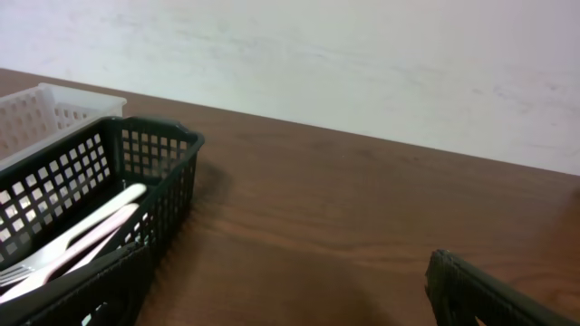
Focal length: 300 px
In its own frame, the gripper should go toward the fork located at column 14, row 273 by 23 centimetres to the left and 11 centimetres down.
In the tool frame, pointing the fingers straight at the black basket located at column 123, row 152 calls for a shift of 20 centimetres to the left and 7 centimetres down.
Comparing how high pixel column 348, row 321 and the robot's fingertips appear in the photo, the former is lower.
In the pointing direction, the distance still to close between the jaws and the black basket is 25 centimetres.
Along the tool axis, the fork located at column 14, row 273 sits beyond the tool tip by 11 centimetres.
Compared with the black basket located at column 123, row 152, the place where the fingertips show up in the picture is lower.
